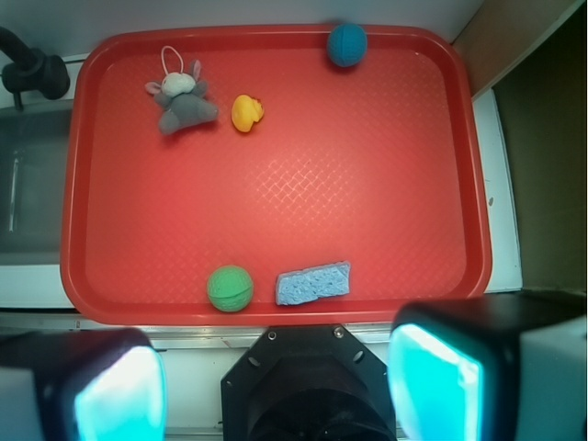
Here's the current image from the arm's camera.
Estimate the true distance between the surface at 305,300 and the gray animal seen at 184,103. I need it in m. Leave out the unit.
0.213
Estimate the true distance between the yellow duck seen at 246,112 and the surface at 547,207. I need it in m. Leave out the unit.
0.305
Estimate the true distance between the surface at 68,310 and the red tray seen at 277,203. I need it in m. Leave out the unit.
0.237
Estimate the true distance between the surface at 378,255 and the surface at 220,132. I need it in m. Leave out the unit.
0.202
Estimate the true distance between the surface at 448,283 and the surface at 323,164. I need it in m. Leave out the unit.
0.173
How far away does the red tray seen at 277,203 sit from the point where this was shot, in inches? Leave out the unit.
11.8
